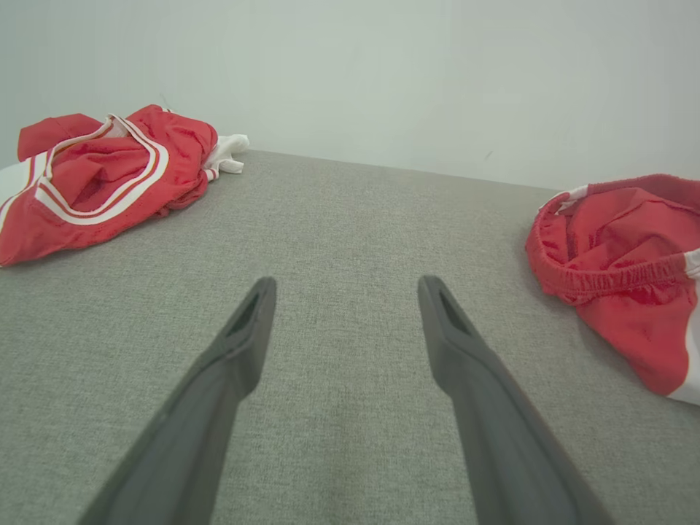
Depth-wise, the point at (379, 256) exceeds the point at (401, 402) by 0.093 metres.
From the lens, the point at (91, 224) is about 0.266 metres away.
The distance between the lens and the point at (128, 364) is 0.194 metres.
Measured point to point, the point at (379, 256) and the point at (401, 402) are 0.125 metres apart.
The camera is separated from the point at (213, 413) by 0.066 metres.
From the point at (479, 259) to the point at (128, 364) it is 0.266 metres.
As the crow flies, the point at (607, 157) to the point at (91, 224) is 0.813 metres.
